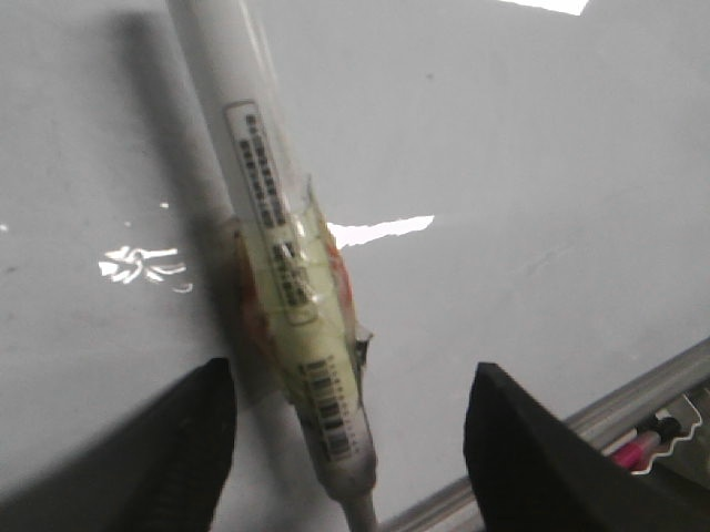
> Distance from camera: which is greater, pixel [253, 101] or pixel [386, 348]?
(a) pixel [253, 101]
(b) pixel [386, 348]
b
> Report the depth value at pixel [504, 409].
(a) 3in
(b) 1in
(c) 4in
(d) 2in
c
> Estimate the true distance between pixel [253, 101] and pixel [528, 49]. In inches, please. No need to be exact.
5in
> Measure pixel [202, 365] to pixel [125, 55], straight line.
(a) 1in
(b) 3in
b
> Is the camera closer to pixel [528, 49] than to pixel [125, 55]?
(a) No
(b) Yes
a
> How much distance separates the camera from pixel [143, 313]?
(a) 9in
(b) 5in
b
